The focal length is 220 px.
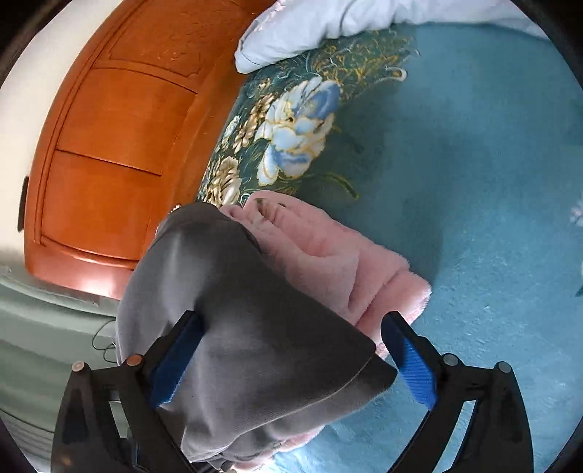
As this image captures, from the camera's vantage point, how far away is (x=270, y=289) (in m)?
0.104

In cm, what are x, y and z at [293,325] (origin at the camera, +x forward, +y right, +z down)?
(9.3, 0.1, 3.3)

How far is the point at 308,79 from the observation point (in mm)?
297

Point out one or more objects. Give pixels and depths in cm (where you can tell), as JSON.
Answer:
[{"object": "wooden headboard", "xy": [109, 146]}, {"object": "floral bedspread", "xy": [474, 164], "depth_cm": 11.6}, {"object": "folded pink garment", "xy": [328, 262], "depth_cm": 12.9}]

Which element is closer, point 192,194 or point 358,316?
point 358,316

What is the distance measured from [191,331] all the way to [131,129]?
2.065ft

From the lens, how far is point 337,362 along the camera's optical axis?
8.2cm

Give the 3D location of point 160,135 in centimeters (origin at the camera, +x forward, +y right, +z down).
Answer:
(48.7, -36.3, -31.9)

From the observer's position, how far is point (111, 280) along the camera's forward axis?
53.3 cm

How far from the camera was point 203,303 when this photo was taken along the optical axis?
0.109 metres

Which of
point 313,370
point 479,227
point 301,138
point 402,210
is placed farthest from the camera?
point 301,138

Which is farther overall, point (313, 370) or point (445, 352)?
point (445, 352)

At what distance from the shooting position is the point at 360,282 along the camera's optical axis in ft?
0.444

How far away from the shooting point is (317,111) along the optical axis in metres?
0.266

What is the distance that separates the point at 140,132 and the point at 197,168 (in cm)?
21.2

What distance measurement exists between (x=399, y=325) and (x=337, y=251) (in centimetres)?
6.7

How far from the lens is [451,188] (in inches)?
5.16

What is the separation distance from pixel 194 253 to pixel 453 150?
0.658 ft
